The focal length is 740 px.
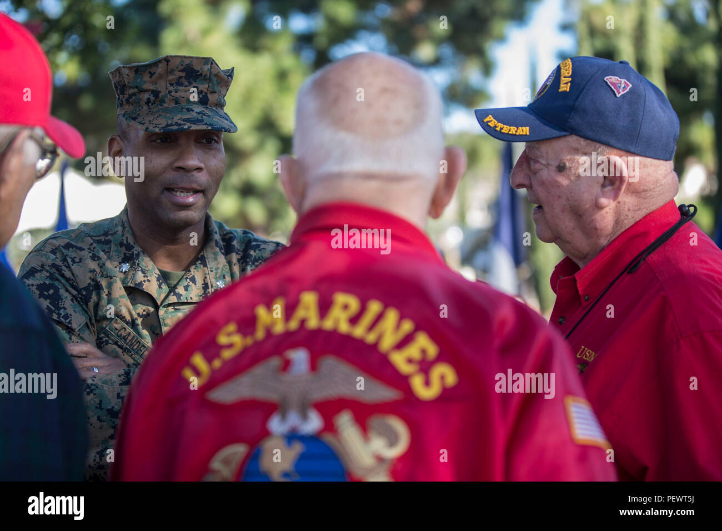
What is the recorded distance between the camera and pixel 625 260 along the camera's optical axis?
2.64 meters

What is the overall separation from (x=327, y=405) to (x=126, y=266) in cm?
191

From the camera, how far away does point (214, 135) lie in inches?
130

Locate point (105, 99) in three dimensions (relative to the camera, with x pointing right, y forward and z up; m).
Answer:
(-5.60, 16.28, 3.63)

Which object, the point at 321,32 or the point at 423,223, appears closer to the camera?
the point at 423,223

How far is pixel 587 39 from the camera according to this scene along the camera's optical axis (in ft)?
52.3

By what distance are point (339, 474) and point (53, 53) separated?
5449 millimetres

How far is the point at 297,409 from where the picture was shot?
1451 mm

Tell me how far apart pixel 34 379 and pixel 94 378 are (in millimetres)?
1025

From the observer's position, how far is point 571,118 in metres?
2.70

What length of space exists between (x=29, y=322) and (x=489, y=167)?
2605 cm

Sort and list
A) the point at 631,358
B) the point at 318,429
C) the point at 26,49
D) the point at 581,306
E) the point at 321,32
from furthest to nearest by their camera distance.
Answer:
the point at 321,32
the point at 581,306
the point at 631,358
the point at 26,49
the point at 318,429

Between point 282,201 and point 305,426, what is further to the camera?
point 282,201

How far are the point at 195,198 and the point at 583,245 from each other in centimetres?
161

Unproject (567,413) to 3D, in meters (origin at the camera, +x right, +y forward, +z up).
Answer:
(0.41, 1.46, -0.29)

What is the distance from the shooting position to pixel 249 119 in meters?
15.5

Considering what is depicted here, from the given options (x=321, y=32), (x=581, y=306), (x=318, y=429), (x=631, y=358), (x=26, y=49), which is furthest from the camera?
(x=321, y=32)

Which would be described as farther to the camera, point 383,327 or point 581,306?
point 581,306

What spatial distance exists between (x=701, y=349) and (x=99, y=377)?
2018mm

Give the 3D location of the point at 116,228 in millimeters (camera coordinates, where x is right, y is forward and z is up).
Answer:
(-1064, 3236, 163)

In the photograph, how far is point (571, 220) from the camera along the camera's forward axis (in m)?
2.78

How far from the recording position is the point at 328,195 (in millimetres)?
1604

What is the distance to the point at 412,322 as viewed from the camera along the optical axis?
1.46m
